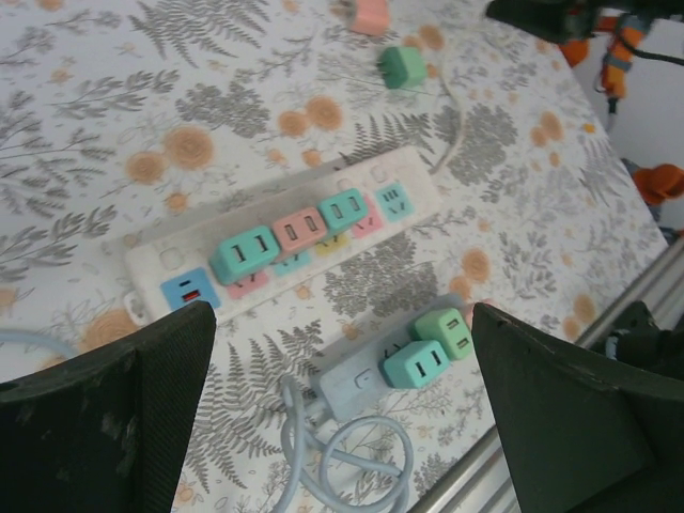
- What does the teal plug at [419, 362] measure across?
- roughly 3.4 cm
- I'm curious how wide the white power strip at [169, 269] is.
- roughly 7.8 cm
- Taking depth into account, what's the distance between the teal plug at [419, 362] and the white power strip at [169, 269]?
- roughly 20.5 cm
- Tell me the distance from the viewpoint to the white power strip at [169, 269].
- roughly 31.0 cm
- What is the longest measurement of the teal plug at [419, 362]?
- roughly 5.4 cm
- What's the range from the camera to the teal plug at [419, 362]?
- roughly 33.1 cm
